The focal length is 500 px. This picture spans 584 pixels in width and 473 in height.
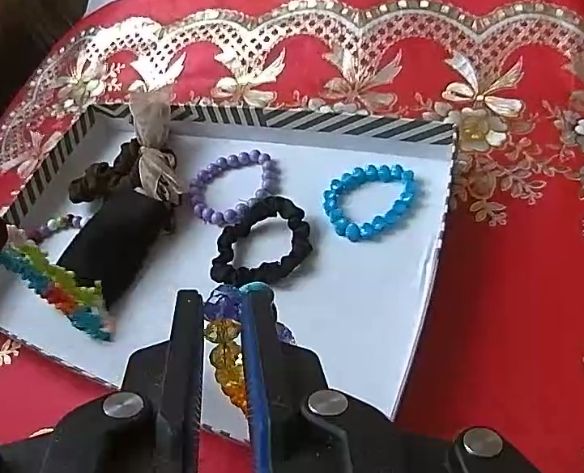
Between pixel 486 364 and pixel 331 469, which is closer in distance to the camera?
pixel 331 469

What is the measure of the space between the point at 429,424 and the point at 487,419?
3.2 centimetres

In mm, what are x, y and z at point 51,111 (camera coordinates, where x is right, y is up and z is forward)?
(-275, 142, 514)

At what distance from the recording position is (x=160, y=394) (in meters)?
0.081

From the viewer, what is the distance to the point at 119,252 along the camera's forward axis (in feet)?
1.099

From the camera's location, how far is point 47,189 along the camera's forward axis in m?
0.401

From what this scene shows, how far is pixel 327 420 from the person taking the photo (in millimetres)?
76

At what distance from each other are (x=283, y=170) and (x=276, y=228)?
0.054 metres

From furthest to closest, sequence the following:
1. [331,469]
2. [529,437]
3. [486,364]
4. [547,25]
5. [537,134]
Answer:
[547,25]
[537,134]
[486,364]
[529,437]
[331,469]

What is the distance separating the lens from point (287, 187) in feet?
1.196

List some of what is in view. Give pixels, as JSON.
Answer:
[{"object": "rainbow bead bracelet", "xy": [57, 291]}]

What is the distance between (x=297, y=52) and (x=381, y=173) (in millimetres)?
163

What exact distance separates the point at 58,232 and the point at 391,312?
0.277 m

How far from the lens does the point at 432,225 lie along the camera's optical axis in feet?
1.046

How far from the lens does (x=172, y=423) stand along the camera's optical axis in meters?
0.074

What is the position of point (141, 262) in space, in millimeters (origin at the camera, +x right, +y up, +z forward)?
(-109, -20, 355)

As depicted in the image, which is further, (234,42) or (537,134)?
(234,42)

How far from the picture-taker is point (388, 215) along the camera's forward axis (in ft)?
1.057
